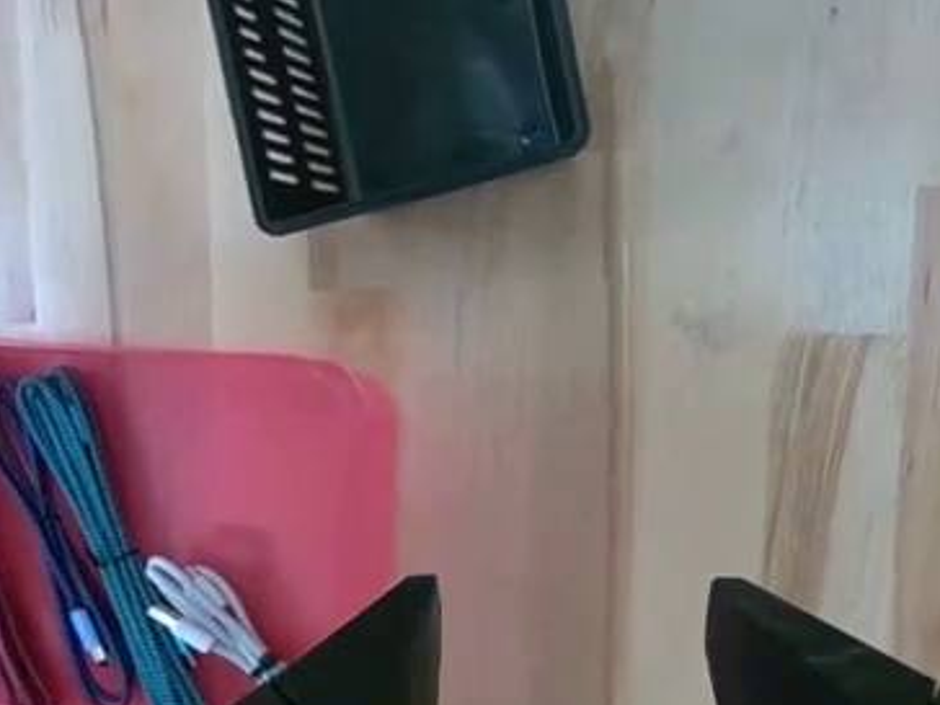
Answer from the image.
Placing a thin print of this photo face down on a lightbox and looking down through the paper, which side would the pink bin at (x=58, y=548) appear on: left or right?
right
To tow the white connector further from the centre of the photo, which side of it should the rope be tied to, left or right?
left
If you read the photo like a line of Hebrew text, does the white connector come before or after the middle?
after
